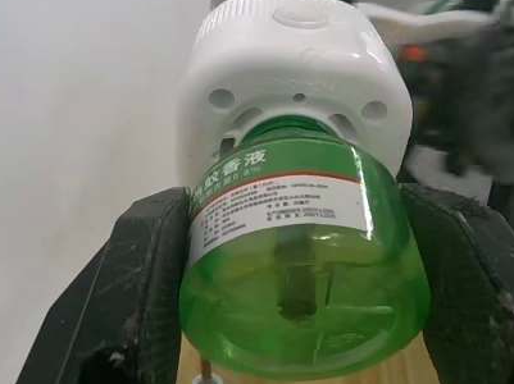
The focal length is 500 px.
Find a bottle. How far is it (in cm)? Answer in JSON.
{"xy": [303, 287], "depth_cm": 7.7}
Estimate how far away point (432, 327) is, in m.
0.08
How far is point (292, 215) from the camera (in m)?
0.08
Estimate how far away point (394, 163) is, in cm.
12.4
